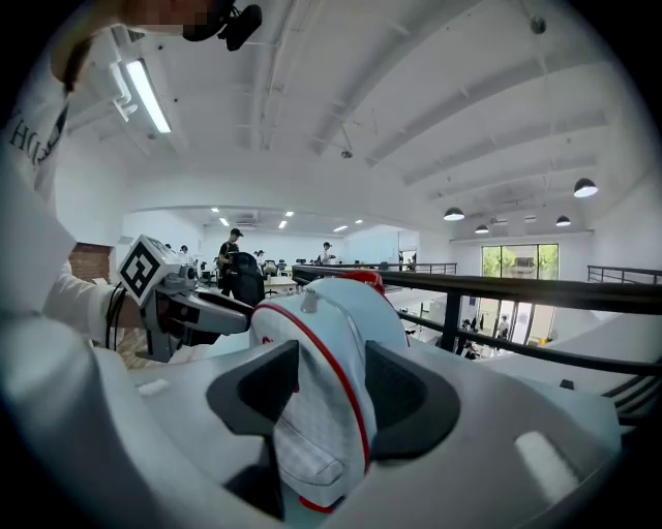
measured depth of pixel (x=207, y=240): 577 centimeters
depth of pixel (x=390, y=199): 446 centimeters
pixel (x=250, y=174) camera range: 280 centimeters
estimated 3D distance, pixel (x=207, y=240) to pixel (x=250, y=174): 484 centimeters
